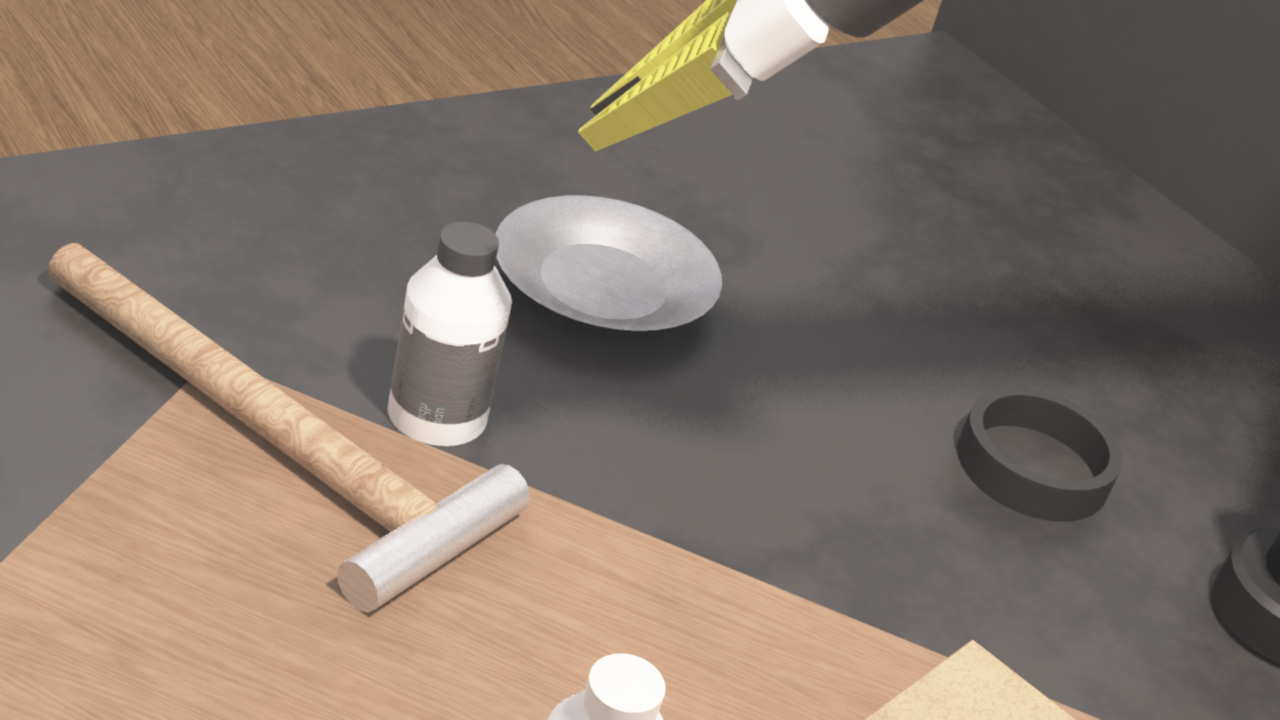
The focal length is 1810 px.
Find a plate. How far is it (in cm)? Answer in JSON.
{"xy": [608, 263], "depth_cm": 113.0}
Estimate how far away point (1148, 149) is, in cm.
137.3
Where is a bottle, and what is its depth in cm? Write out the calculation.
Position in the image: (451, 340)
Edge pixels: (433, 444), (472, 223)
Apparent size = √((472 − 433)² + (444 − 223)²) = 224 px
True size ≈ 12.3 cm
Distance = focal length × true size / apparent size = 1810 × 12.3 / 224 = 99.4 cm
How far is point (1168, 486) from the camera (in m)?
1.074
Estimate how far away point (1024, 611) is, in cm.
95.8
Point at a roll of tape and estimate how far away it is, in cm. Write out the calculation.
Position in the image: (1024, 482)
Edge pixels: (965, 422), (1112, 485)
Apparent size = √((1112 − 965)² + (485 − 422)²) = 160 px
True size ≈ 8.9 cm
Distance = focal length × true size / apparent size = 1810 × 8.9 / 160 = 100.7 cm
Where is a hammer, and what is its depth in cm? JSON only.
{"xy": [306, 441], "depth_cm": 91.2}
